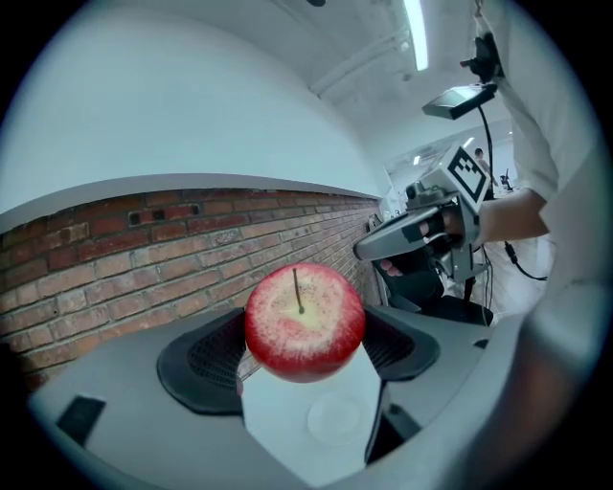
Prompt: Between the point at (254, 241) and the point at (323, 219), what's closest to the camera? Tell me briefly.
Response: It looks like the point at (254, 241) is nearer.

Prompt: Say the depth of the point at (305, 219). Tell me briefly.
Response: It's about 80.0 centimeters away.

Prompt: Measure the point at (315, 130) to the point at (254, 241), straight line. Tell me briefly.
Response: approx 93.6 centimeters

